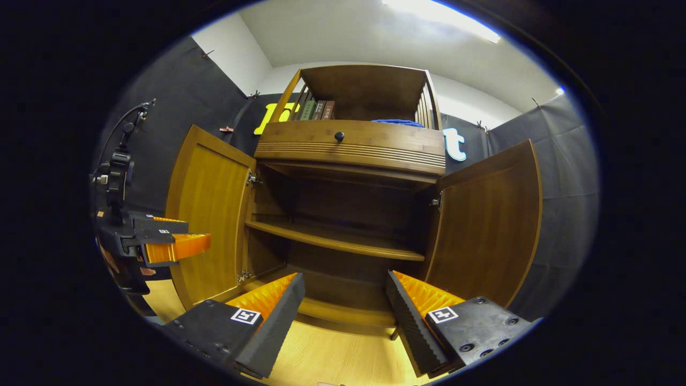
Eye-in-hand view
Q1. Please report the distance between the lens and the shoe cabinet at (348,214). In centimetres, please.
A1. Approximately 77.1 cm.

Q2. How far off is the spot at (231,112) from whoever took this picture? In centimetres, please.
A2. Approximately 91.1 cm.

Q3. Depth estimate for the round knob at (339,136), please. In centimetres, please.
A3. Approximately 41.9 cm.

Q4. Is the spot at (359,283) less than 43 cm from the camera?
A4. Nope.

